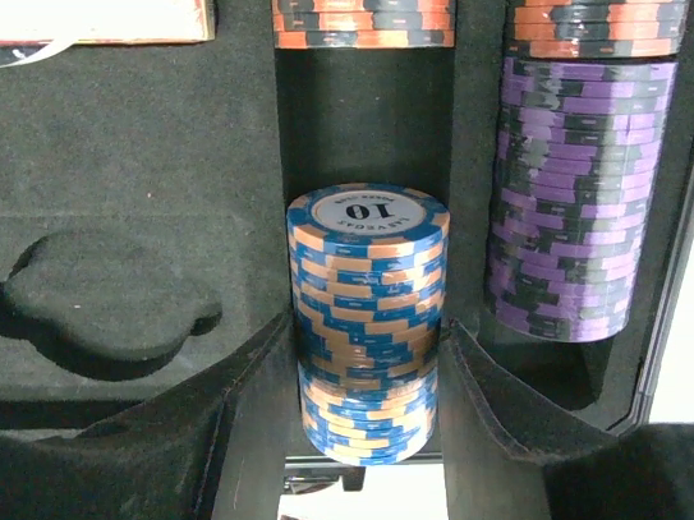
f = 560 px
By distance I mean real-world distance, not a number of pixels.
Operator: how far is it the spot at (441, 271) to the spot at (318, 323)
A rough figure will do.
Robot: about 3 centimeters
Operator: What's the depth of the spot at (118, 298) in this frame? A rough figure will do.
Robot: about 18 centimeters
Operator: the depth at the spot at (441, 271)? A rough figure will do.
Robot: about 13 centimeters
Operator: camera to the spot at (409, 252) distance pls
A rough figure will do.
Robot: about 12 centimeters
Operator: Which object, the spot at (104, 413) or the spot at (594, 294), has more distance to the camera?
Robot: the spot at (104, 413)
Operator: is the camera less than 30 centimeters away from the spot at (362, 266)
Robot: yes
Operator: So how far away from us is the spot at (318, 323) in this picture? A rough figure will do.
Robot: about 13 centimeters
